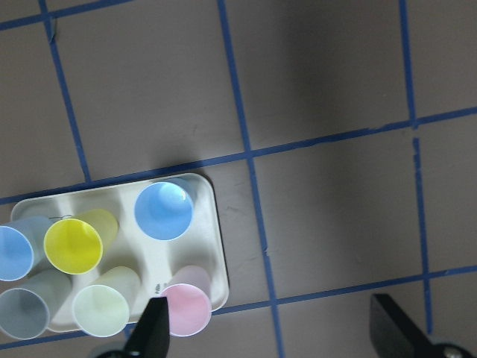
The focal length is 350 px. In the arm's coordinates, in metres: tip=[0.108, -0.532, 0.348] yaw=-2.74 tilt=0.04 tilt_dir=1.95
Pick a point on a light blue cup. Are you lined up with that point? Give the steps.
Light blue cup: at (165, 204)
Spot straight below the gripper: (250, 183)
Error right in the picture ≈ -0.125 m
Error up in the picture ≈ -0.025 m
Picture right, in the arm's axes = (cos(yaw), sin(yaw)) = (cos(-2.74), sin(-2.74)) = (-0.920, -0.391)
Picture up, in the arm's axes = (-sin(yaw), cos(yaw)) = (0.391, -0.920)
Move = error right × picture right + error up × picture up = -0.125 × (-0.920, -0.391) + (-0.025) × (0.391, -0.920) = (0.105, 0.072) m
Target = tip + move = (0.108, -0.532) + (0.105, 0.072) = (0.213, -0.460) m
Length of the move = √(0.105² + 0.072²) = 0.127 m
Lined up (within 0.02 m)? 0.127 ≥ 0.02, so no
